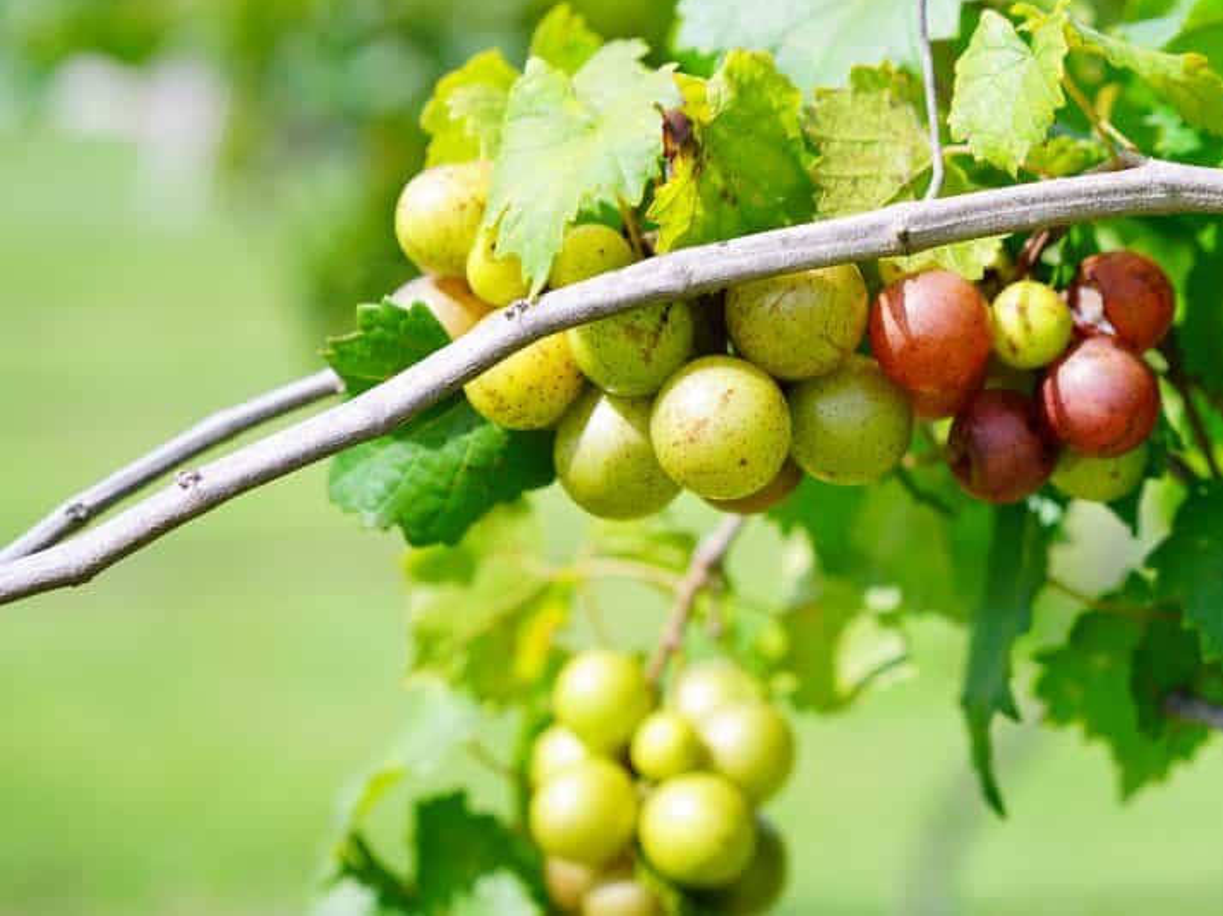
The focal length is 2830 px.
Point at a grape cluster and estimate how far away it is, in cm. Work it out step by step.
Position in the image: (803, 369)
Edge pixels: (397, 301), (1156, 405)
Apparent span = sqrt((1156 - 397)^2 + (405 - 301)^2) = 766 px
Physical span ≈ 13.5 cm
Depth = focal length * physical span / apparent span = 2830 * 13.5 / 766 = 49.9 cm
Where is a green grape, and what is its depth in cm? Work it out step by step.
Position in the image: (798, 321)
Edge pixels: (729, 333), (865, 307)
Apparent span = sqrt((865 - 729)^2 + (333 - 307)^2) = 138 px
Physical span ≈ 2.4 cm
Depth = focal length * physical span / apparent span = 2830 * 2.4 / 138 = 49.2 cm
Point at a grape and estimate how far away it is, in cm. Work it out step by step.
Position in the image: (932, 338)
Edge pixels: (918, 273), (949, 414)
Apparent span = sqrt((949 - 918)^2 + (414 - 273)^2) = 144 px
Physical span ≈ 2.5 cm
Depth = focal length * physical span / apparent span = 2830 * 2.5 / 144 = 49.1 cm
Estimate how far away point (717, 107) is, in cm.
48.6
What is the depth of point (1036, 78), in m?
0.479
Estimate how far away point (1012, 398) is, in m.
0.510
